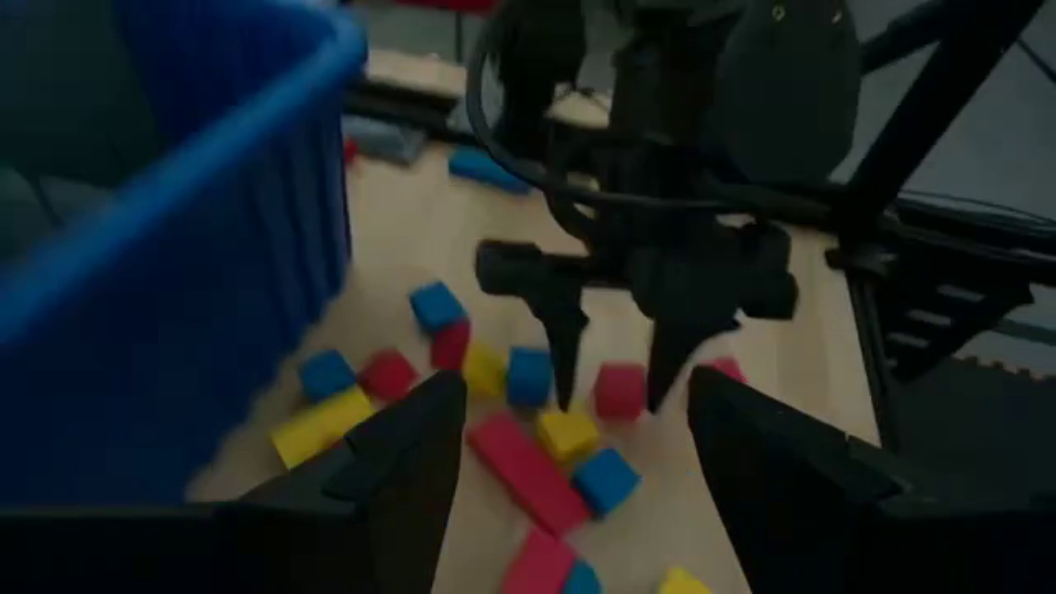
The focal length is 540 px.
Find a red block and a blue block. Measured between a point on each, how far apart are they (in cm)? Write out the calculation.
Red block: pixel (545, 494), depth: about 33.3 cm
Blue block: pixel (606, 479), depth: about 32.9 cm
Gap in the image plane: about 3.9 cm
Depth gap = 33.3 - 32.9 = 0.4 cm
Distance = sqrt(gap in the image plane^2 + depth gap^2) = sqrt(3.9^2 + 0.4^2) = 3.9 cm
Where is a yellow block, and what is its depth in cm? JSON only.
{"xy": [324, 421], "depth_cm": 33.6}
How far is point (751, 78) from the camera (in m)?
0.196
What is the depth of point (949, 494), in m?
0.060
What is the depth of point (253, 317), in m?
0.328
